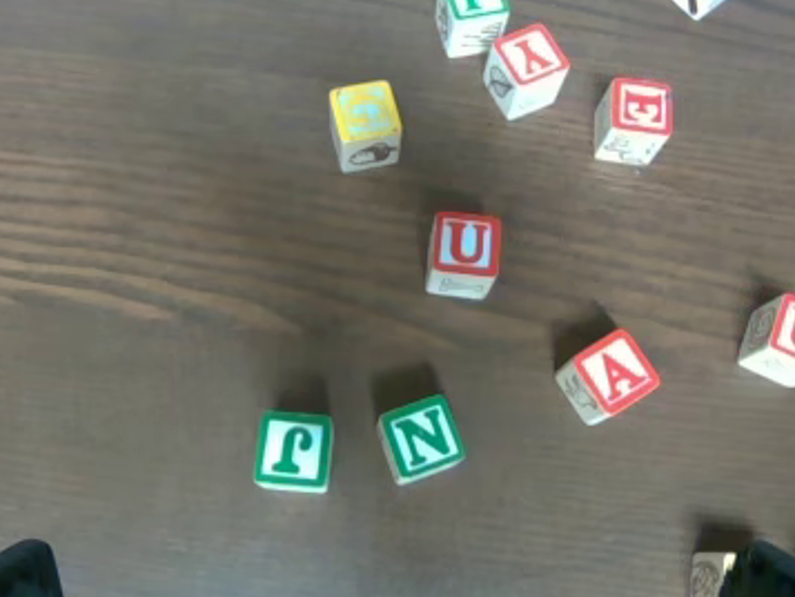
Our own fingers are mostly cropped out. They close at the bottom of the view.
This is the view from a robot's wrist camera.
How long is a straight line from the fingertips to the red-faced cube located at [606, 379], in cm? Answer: 24.1 centimetres
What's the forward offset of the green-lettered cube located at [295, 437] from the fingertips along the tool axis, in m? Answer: 0.181 metres
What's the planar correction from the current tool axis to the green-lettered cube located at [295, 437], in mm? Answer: left by 37 millimetres / down by 102 millimetres
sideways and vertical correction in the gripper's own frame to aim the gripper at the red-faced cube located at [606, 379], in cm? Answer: right by 9.7 centimetres / down by 8.7 centimetres
